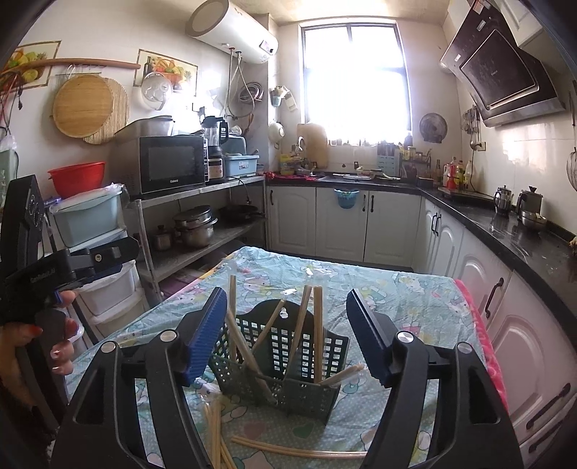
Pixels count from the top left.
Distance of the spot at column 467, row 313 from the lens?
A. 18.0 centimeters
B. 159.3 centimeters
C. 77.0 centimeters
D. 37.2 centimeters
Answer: D
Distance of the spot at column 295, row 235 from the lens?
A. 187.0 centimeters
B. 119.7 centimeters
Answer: A
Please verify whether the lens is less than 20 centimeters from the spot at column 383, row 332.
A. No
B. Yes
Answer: B
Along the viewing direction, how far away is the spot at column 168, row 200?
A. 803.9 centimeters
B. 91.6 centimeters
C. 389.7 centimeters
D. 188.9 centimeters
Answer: B
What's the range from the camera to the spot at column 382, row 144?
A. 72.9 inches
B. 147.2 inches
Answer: A
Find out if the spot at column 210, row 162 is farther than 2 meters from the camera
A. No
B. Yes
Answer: A
